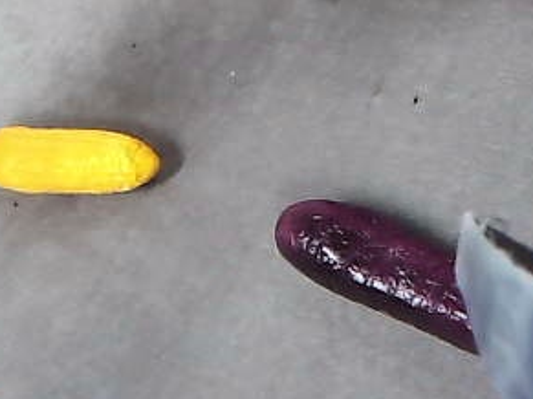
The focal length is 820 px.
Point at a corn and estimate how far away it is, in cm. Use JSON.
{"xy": [22, 158], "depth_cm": 53.0}
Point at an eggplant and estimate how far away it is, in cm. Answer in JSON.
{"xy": [359, 253], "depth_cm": 40.3}
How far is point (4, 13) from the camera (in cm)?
68.2
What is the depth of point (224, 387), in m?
0.437
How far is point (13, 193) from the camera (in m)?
0.575
